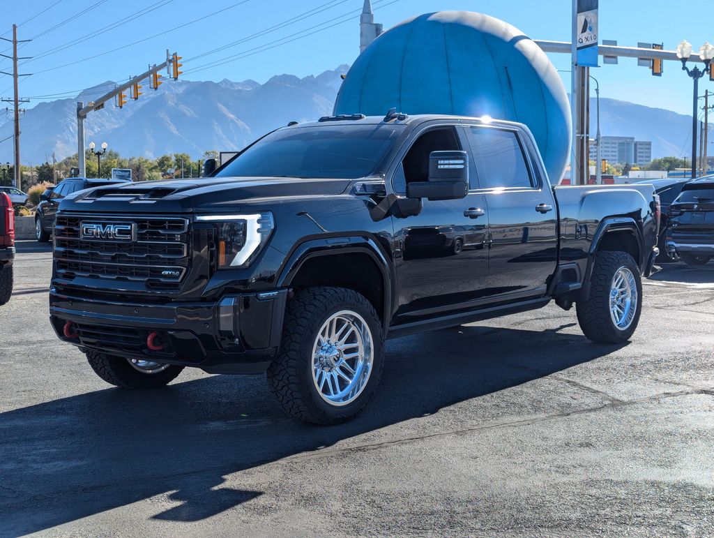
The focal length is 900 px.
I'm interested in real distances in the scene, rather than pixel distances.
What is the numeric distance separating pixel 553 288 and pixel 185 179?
3442 mm

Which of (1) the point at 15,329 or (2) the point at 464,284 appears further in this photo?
(1) the point at 15,329

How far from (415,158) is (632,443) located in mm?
2663

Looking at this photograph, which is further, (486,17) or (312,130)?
(486,17)

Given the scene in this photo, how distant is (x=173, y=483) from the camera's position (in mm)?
4656

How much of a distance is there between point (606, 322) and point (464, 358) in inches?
56.9

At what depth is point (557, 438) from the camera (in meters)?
5.44

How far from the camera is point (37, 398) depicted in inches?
260

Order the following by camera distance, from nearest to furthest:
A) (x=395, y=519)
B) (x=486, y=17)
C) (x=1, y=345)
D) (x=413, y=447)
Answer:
(x=395, y=519) < (x=413, y=447) < (x=1, y=345) < (x=486, y=17)

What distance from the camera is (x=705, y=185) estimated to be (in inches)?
606

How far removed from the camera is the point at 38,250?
24078 millimetres

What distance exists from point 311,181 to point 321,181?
0.09m

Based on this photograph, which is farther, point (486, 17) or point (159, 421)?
point (486, 17)

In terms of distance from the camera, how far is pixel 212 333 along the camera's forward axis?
203 inches

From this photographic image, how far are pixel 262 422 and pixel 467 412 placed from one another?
140cm

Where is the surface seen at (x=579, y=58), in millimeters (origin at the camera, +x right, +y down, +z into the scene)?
(6363, -5995, 25578)

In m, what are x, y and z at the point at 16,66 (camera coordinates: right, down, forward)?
(-23.37, -13.87, 61.44)

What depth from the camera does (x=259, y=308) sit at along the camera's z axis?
522 cm

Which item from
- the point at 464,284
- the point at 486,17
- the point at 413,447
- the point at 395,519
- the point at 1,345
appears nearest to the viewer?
the point at 395,519

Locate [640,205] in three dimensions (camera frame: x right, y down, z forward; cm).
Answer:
(286, -64, 905)

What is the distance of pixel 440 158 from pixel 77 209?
2.44m

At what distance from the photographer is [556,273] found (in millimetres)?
7918

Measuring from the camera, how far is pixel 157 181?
630 cm
